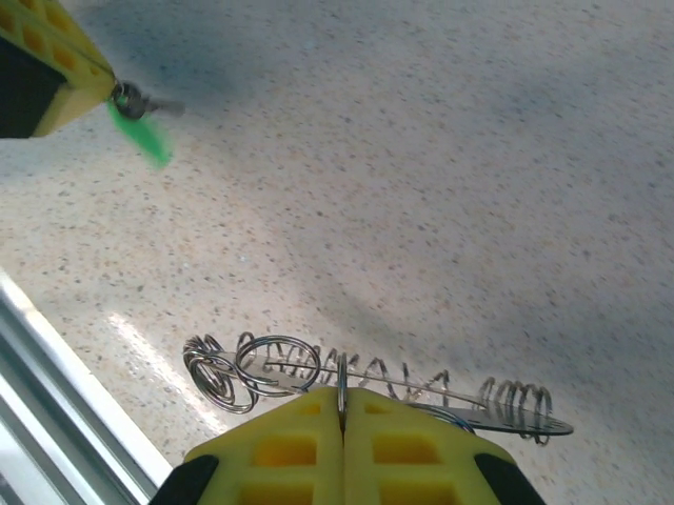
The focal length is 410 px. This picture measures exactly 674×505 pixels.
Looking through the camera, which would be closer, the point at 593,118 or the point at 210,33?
the point at 593,118

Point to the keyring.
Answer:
(276, 364)

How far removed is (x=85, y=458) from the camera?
27.4 cm

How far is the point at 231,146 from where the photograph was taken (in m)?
0.307

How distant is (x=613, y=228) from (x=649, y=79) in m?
0.117

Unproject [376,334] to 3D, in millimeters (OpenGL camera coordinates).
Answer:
(25, -51, -272)

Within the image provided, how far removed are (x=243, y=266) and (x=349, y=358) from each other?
9.6 centimetres

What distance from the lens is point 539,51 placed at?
0.305 meters

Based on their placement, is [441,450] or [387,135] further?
[387,135]

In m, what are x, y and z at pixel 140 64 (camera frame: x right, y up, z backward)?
(-0.158, 0.154, -0.327)

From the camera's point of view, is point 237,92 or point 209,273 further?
point 237,92

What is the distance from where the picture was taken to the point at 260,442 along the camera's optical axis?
70mm

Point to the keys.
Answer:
[135,104]

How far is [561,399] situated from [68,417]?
0.326 metres

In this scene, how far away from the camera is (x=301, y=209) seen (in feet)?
0.961

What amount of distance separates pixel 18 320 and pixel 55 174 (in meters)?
0.112

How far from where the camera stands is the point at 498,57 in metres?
0.306

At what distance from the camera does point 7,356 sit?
0.290m

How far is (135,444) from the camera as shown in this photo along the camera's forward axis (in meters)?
0.272
